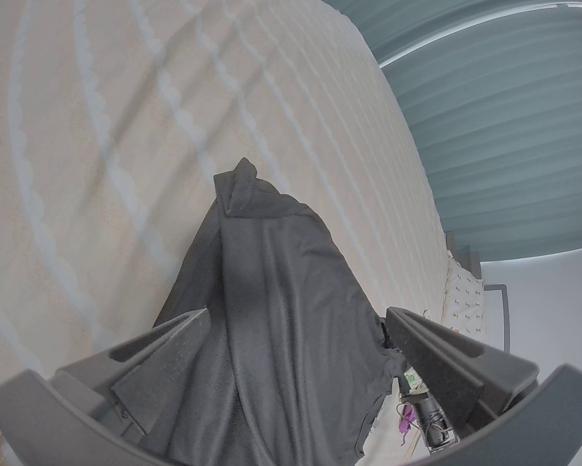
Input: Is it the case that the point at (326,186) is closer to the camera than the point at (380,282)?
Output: yes
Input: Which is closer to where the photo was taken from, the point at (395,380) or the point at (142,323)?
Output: the point at (142,323)
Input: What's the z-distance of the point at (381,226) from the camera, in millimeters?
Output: 404 mm
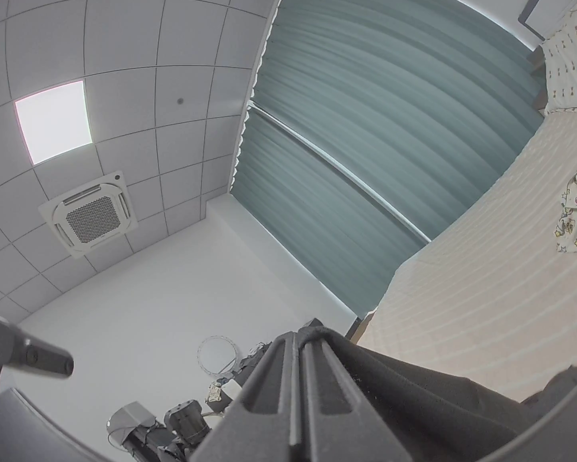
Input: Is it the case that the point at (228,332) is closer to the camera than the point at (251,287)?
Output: yes
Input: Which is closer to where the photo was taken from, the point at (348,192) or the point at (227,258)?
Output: the point at (348,192)
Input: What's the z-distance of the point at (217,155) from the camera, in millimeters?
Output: 2685 mm
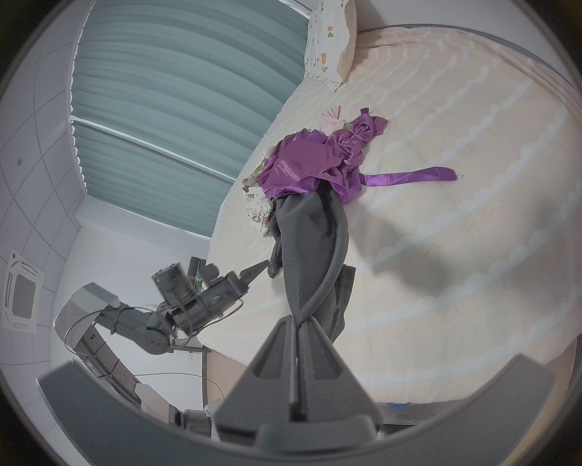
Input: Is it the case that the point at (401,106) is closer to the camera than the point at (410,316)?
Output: no
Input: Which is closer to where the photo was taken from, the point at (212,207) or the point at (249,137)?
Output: the point at (249,137)
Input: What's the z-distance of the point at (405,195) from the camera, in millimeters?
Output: 192 mm
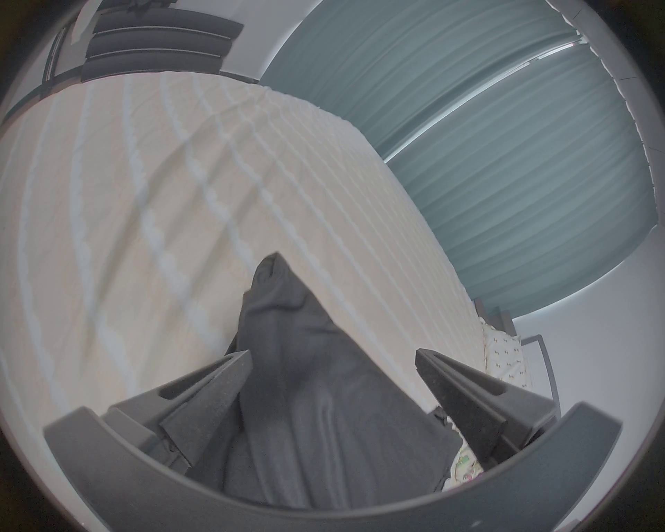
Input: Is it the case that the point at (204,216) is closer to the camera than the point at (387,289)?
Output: yes
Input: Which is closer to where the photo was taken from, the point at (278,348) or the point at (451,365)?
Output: the point at (451,365)
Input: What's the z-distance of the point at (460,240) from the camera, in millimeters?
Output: 1201 mm
